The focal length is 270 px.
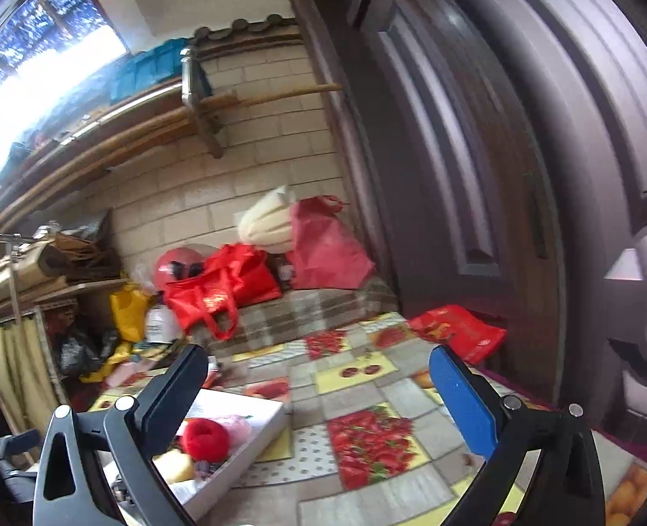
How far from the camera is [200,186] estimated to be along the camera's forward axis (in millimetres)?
1151

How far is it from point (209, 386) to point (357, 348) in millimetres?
375

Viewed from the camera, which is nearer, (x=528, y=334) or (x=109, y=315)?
(x=528, y=334)

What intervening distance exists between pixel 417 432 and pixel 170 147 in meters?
1.496

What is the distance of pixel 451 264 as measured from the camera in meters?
0.837

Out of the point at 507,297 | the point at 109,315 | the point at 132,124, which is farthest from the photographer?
the point at 109,315

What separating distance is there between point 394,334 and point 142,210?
127.3 cm

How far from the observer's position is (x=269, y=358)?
2.136ft

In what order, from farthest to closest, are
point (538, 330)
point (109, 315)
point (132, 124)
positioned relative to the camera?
point (109, 315)
point (132, 124)
point (538, 330)

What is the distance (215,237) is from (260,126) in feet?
1.985

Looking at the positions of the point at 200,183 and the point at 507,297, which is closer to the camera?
the point at 507,297

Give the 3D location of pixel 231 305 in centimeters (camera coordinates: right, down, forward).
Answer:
(-28.9, 13.4, 79.5)

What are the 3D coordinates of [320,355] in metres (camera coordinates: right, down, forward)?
(-0.006, 0.226, 0.624)

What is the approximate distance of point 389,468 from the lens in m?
0.229

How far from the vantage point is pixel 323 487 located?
0.220m

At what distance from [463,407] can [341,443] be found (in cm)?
30.0

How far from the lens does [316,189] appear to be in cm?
123.3

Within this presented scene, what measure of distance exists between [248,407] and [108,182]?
1437 millimetres

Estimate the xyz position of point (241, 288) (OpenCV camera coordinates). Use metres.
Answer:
(-0.266, 0.082, 0.829)

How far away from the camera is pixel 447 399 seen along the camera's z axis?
0.086 meters

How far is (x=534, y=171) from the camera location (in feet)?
1.025

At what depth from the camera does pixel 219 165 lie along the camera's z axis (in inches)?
45.85

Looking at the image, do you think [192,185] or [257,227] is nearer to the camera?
[257,227]
